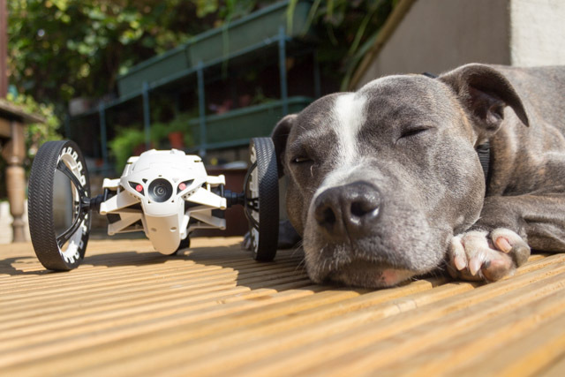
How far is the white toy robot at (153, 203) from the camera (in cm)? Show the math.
Edge pixels: (28, 205), (279, 200)
Actual span: about 19.9 cm
Span in pixels = sqrt((279 - 28)^2 + (205 - 200)^2) = 251 px
Focal length: about 470 px
Depth = focal length * actual span / span in pixels = 470 * 19.9 / 251 = 37.3 cm
